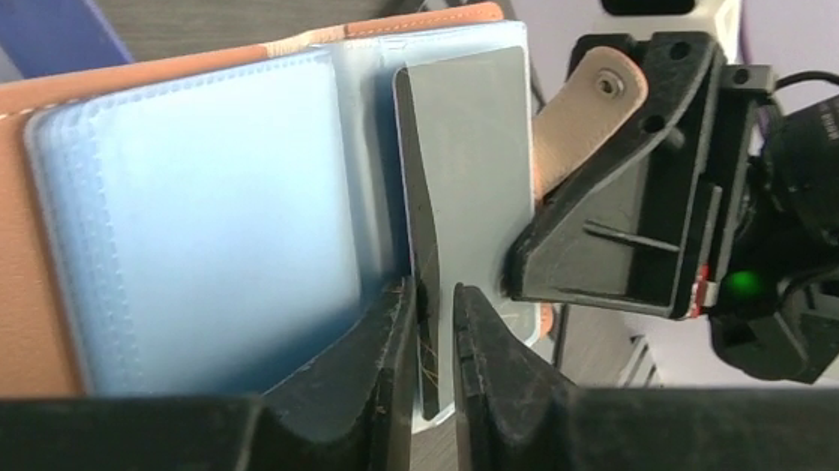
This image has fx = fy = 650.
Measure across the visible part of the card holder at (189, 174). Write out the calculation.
Real span ≈ 5.6 cm
Edges: (57, 270), (349, 207)
Span in the image = √((349 − 57)² + (270 − 207)²) = 299 px
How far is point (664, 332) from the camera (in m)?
0.83
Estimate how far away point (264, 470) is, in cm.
3.9
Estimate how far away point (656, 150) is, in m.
0.23
